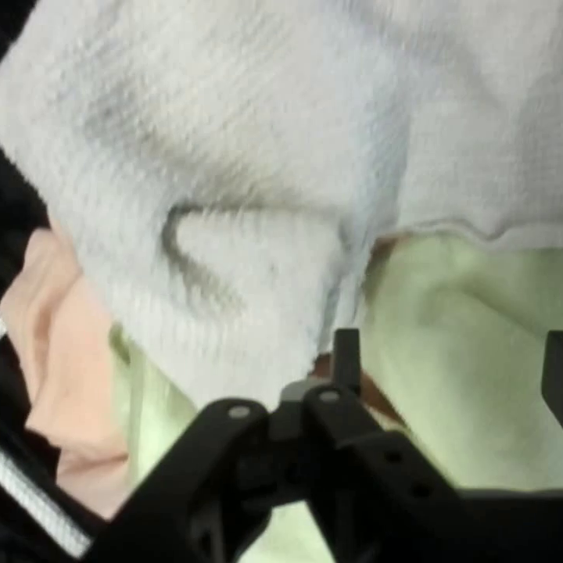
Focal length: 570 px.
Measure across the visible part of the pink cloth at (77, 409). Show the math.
Physical size: about 15.0 cm
Opposite edges: (36, 231), (102, 515)
Size in pixels = sqrt((102 - 36)^2 + (515 - 231)^2) = 292 px
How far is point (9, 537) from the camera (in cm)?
35.9
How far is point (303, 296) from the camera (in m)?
0.179
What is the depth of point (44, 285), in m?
0.292
